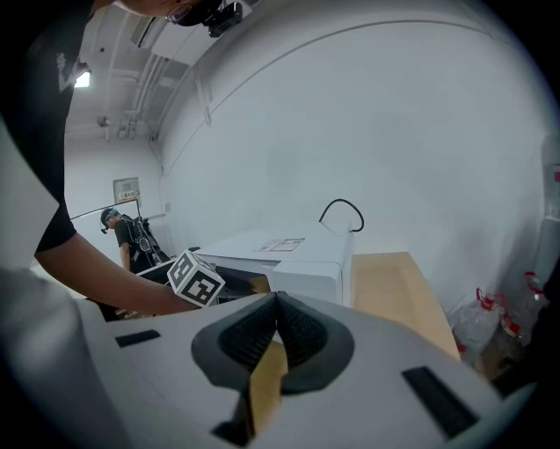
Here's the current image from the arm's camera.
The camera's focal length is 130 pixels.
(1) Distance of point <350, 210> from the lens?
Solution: ~0.607 m
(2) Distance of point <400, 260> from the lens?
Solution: ~0.451 m
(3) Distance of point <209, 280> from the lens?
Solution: ~0.210 m
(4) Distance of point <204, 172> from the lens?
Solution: ~1.108 m
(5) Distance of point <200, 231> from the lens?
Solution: ~1.385 m
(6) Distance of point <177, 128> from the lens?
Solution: ~1.272 m
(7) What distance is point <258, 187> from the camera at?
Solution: ~0.846 m
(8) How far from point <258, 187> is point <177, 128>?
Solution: ~1.668 m
